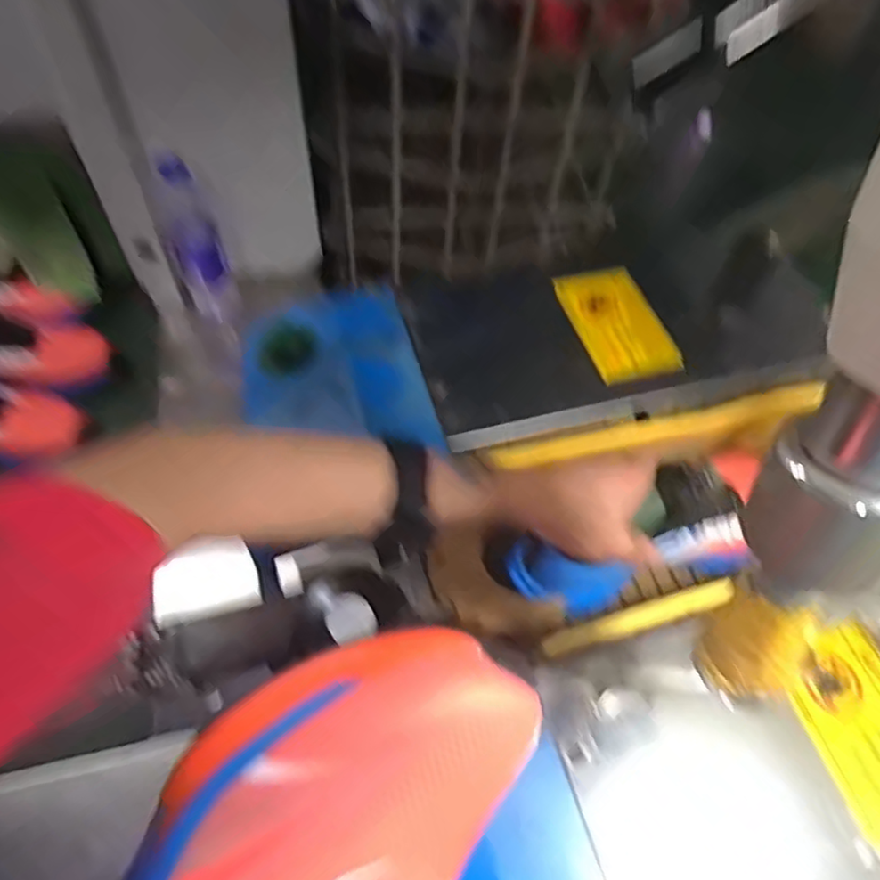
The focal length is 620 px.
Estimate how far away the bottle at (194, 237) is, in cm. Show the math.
Endpoints: (166, 150), (218, 323)
True span ~ 24.3 cm
Apparent span = sqrt((218 - 166)**2 + (323 - 150)**2) = 181 px
Distance = focal length * true span / apparent span = 620 * 24.3 / 181 = 83.2 cm
